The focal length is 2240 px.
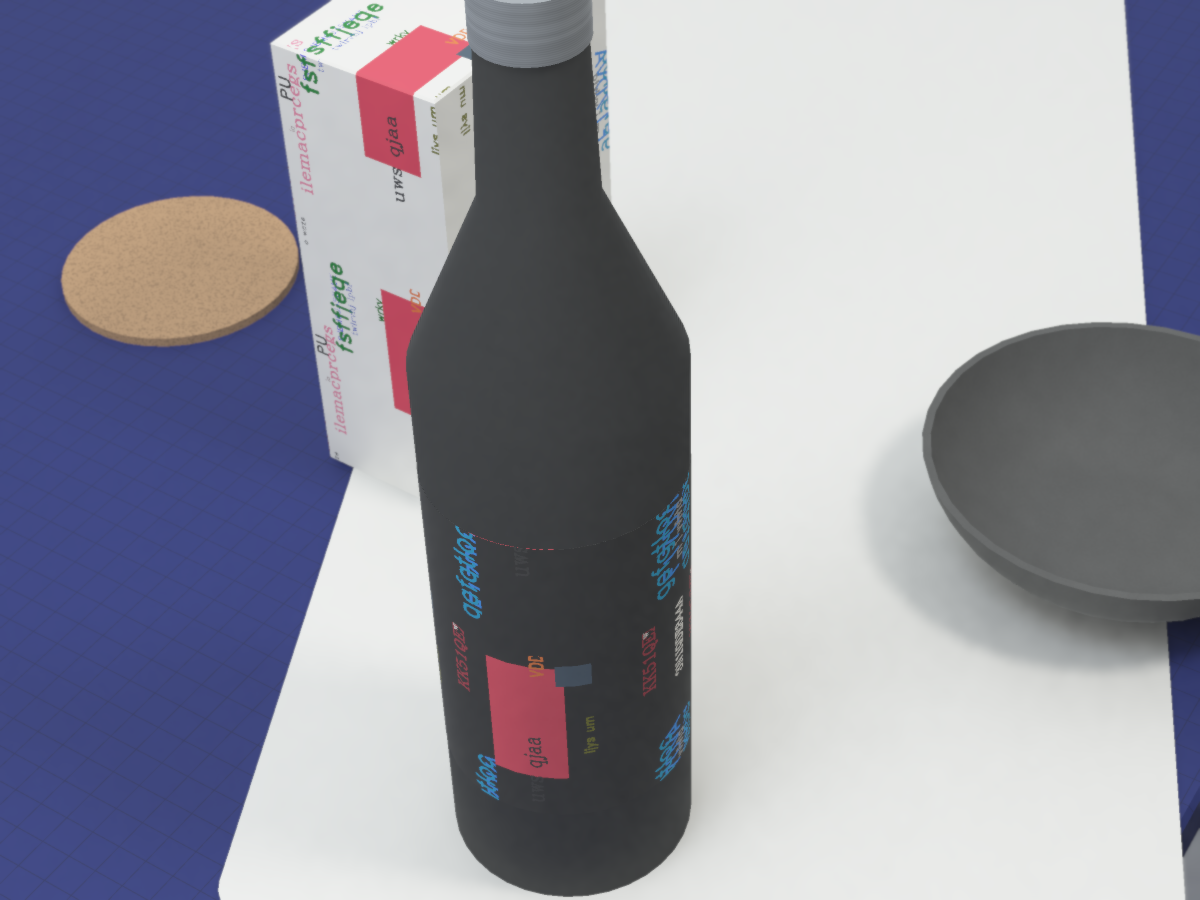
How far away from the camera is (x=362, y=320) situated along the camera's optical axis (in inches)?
30.94

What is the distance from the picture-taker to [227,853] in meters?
0.712

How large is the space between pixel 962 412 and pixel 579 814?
0.768ft

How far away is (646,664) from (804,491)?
0.206 metres

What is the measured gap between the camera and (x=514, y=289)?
557 mm

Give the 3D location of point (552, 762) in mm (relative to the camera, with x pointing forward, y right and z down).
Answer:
(651, -14, 91)

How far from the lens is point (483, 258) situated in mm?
560

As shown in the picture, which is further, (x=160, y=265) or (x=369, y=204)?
(x=160, y=265)

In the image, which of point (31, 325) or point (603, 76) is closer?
point (603, 76)

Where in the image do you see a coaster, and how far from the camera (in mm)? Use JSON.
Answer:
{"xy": [180, 271], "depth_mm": 935}

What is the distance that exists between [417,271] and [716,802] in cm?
20.2

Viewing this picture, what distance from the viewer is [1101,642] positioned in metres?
0.767

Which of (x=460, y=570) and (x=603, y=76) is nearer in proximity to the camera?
(x=460, y=570)

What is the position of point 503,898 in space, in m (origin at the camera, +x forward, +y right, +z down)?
(0.694, -0.030, 0.139)

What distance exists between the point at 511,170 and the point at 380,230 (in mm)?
216

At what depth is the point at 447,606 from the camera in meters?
0.631

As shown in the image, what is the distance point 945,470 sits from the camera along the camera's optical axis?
0.793 metres

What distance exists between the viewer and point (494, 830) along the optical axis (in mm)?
684
